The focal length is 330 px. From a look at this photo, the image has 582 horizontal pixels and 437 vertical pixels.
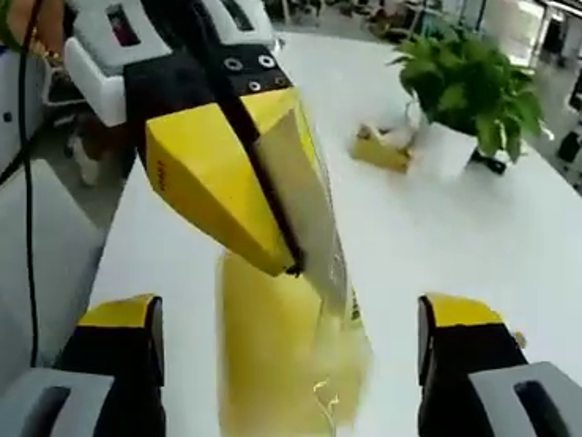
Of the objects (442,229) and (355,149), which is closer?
(442,229)

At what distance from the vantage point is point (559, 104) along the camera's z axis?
343.6cm

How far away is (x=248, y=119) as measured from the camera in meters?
0.084

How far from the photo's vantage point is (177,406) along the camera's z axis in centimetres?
31.6

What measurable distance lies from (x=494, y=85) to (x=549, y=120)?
4.232 meters

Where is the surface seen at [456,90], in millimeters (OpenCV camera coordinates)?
(307, -222, 523)

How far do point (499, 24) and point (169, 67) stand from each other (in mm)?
6505

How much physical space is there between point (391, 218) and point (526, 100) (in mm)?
377

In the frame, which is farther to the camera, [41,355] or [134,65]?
[41,355]

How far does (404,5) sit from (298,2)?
5.893ft

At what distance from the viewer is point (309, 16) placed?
4608mm

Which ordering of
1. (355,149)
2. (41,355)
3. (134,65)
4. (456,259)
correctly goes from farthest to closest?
(355,149)
(456,259)
(41,355)
(134,65)

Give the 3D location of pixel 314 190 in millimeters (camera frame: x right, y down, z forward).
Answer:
(5, -6, 72)

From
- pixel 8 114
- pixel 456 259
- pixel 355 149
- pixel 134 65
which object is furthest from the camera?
pixel 8 114

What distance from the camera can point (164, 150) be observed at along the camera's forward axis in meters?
0.075

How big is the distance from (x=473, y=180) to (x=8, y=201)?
896 millimetres

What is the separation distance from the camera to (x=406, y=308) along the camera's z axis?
0.453 meters

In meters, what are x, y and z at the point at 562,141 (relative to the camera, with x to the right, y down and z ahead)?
(2.991, -0.674, 2.692)

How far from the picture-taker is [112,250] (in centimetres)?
45.1

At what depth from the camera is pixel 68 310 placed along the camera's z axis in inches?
14.34

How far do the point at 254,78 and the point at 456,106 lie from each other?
21.87 inches

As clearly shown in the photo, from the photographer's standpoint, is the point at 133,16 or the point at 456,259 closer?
the point at 133,16

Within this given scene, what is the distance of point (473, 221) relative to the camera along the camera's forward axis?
61.1 cm
